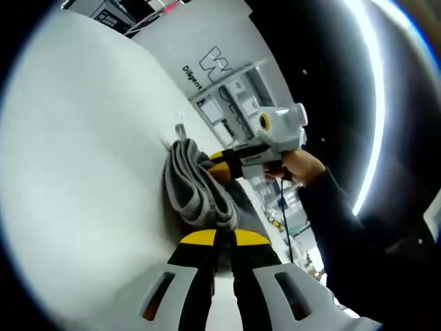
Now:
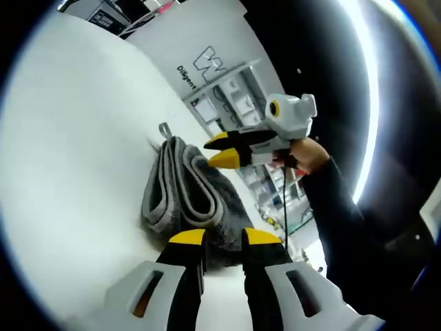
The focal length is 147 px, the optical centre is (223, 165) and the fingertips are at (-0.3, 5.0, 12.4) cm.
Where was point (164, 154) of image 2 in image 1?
[176, 154]
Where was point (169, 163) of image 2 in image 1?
[183, 163]
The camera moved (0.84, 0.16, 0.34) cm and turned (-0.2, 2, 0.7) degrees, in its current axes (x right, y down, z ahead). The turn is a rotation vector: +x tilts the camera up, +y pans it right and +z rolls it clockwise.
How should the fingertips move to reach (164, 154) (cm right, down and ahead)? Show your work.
Same point in image 1: (176, 154)
Lens distortion: small
Without the rotation = (176, 154) rotated by (0.2, -2, -0.7) degrees = (170, 154)
Parallax in x = 170 - 164 = 6 px, too small to triangulate
Depth by eye ~ 22.2 cm
Right of the camera ~ -9.5 cm
Down from the camera ~ -1.6 cm
Offset = (right, down, depth) - fingertips = (-9.5, -1.6, 22.2) - (-0.3, 5.0, 12.4) = (-9.2, -6.6, 9.8) cm
Would the fingertips close on that exact spot? no
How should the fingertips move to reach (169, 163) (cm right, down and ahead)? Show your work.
Same point in image 1: (183, 163)
Lens distortion: small
Without the rotation = (183, 163) rotated by (0.2, -2, -0.7) degrees = (177, 163)
Parallax in x = 177 - 169 = 8 px, too small to triangulate
Depth by eye ~ 20.5 cm
Right of the camera ~ -7.8 cm
Down from the camera ~ -0.2 cm
Offset = (right, down, depth) - fingertips = (-7.8, -0.2, 20.5) - (-0.3, 5.0, 12.4) = (-7.5, -5.2, 8.1) cm
Would the fingertips close on that exact spot? no
